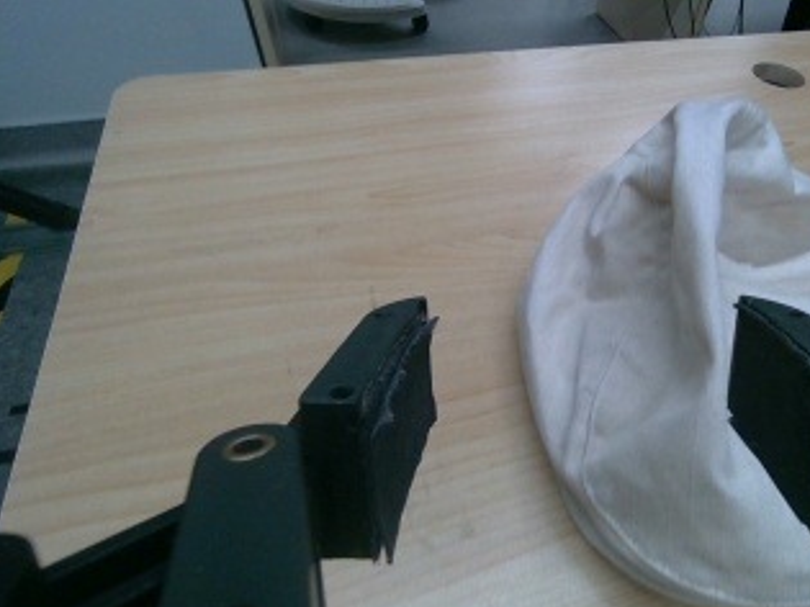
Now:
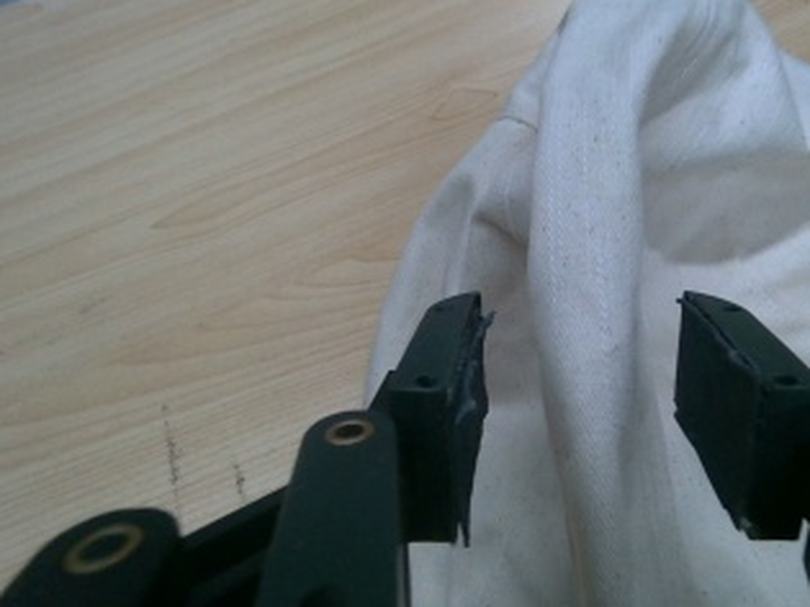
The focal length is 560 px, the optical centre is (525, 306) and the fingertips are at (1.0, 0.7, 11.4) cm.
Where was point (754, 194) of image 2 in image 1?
[760, 234]
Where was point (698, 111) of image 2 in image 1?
[741, 156]
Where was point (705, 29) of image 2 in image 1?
[748, 118]
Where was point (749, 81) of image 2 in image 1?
[768, 150]
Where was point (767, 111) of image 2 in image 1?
[776, 166]
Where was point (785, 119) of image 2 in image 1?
[785, 173]
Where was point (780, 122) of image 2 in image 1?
[782, 173]
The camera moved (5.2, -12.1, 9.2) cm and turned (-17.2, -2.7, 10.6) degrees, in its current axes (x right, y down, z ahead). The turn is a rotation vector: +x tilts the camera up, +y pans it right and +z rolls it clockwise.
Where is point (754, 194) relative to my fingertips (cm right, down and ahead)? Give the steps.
In image 1: (760, 234)
Lens distortion: small
Without the rotation = (760, 234) rotated by (17.2, 2.7, -10.6) degrees = (782, -5)
Disparity in y = -5 - 194 = -199 px
Pixels from centre = -5 - 306 = -311 px
Depth = (focal length * move down - pixels from centre * move ahead) / disparity = (560 * (-12.1) - (-311) * 9.2) / (-199) = (-6776 - (-2861.2)) / (-199) = -3914.8 / (-199) = 19.7 cm
Right of the camera = (x - centre x) * depth / focal length = (754 - 525) * 19.7 / 560 = 8.1 cm
Down from the camera = (y - centre y) * depth / focal length = (194 - 306) * 19.7 / 560 = -3.9 cm
Offset = (right, down, depth) - fingertips = (8.1, -3.9, 19.7) - (1.0, 0.7, 11.4) = (7.1, -4.6, 8.3) cm
If I closed now, would that point be between the fingertips? no
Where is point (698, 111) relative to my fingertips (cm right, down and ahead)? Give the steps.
In image 1: (741, 156)
Lens distortion: small
Without the rotation = (741, 156) rotated by (17.2, 2.7, -10.6) degrees = (754, -101)
Disparity in y = -101 - 111 = -212 px
Pixels from centre = -101 - 306 = -407 px
Depth = (focal length * move down - pixels from centre * move ahead) / disparity = (560 * (-12.1) - (-407) * 9.2) / (-212) = (-6776 - (-3744.4)) / (-212) = -3031.6 / (-212) = 14.3 cm
Right of the camera = (x - centre x) * depth / focal length = (698 - 525) * 14.3 / 560 = 4.4 cm
Down from the camera = (y - centre y) * depth / focal length = (111 - 306) * 14.3 / 560 = -5.0 cm
Offset = (right, down, depth) - fingertips = (4.4, -5.0, 14.3) - (1.0, 0.7, 11.4) = (3.4, -5.7, 2.9) cm
If I closed now, would that point be between the fingertips? no
